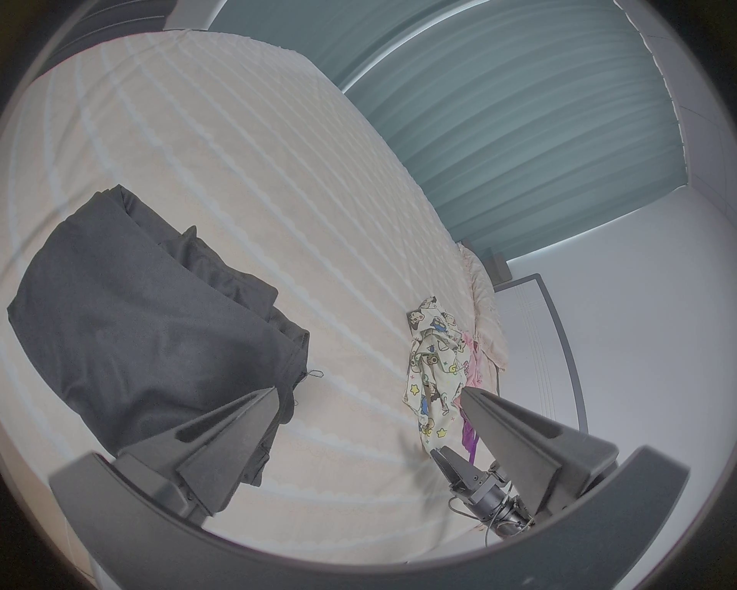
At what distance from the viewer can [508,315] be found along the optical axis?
1196mm

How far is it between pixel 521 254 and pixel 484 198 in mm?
638

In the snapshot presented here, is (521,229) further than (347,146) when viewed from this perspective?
Yes

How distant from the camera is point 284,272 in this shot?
26.3 centimetres

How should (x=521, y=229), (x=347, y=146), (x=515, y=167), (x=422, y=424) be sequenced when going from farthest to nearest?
(x=521, y=229), (x=515, y=167), (x=347, y=146), (x=422, y=424)

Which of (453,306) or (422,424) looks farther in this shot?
(453,306)

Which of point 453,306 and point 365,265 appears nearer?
point 365,265

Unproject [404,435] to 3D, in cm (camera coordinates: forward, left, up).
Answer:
(33.0, -7.1, -26.9)

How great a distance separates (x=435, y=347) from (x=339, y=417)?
256mm

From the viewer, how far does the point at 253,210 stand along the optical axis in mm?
250

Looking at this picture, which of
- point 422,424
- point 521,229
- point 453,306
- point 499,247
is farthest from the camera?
point 499,247

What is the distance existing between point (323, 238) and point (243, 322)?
0.209 m

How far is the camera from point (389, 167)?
0.767 meters

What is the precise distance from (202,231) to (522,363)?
141.0 centimetres

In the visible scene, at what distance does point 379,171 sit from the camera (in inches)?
25.91

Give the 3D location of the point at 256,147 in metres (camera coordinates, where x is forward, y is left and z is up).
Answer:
(0.279, 0.199, 0.266)

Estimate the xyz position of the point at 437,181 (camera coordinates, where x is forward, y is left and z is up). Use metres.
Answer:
(1.262, -0.496, 0.806)

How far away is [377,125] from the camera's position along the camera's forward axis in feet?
3.549

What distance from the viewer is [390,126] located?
42.08 inches

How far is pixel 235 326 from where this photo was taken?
17.1cm

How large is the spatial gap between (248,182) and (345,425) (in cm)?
38.8

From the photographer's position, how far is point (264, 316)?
0.209 metres

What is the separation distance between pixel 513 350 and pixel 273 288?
52.46 inches
